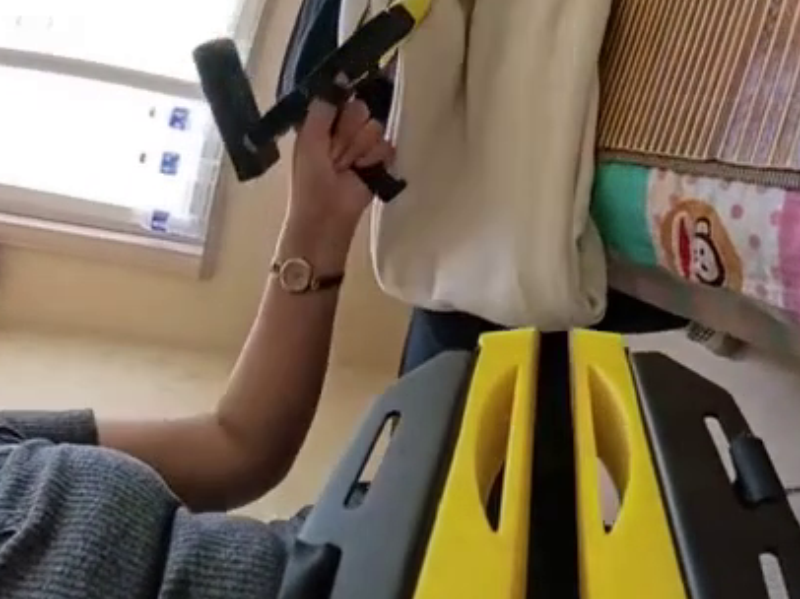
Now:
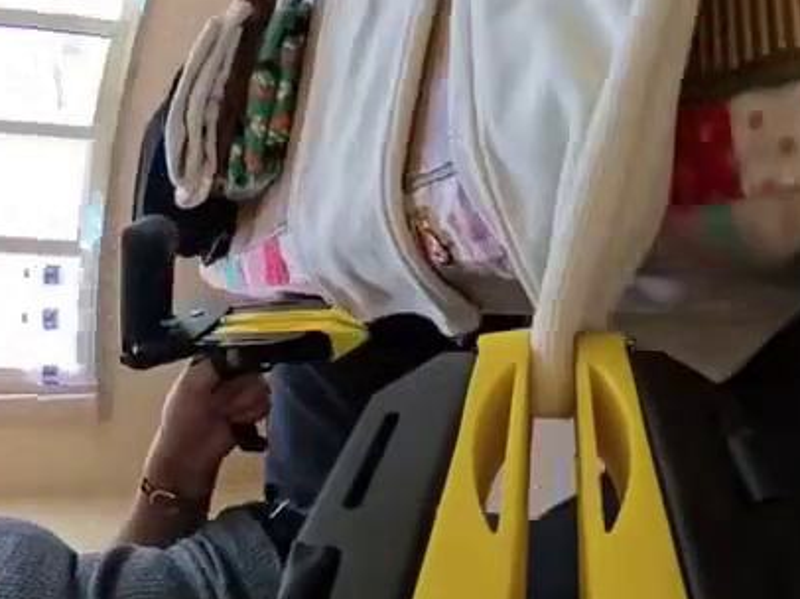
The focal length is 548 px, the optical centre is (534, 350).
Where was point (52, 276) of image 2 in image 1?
[178, 120]
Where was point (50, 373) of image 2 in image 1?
[159, 218]
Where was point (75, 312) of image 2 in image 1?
[197, 160]
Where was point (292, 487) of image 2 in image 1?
hidden
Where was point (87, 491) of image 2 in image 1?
[181, 346]
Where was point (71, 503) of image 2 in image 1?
[162, 357]
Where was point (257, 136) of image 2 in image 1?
hidden
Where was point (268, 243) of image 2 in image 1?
hidden
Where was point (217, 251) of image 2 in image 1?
hidden
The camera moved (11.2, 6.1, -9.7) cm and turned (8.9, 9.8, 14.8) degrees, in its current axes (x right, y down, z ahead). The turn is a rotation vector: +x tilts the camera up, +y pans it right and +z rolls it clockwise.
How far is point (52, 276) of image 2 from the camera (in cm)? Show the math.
Same point in image 1: (178, 120)
Lens distortion: too large to triangulate
Depth ≈ 126.4 cm
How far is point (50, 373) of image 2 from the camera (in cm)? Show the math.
Same point in image 1: (159, 218)
Lens distortion: too large to triangulate
Depth ≈ 127.6 cm
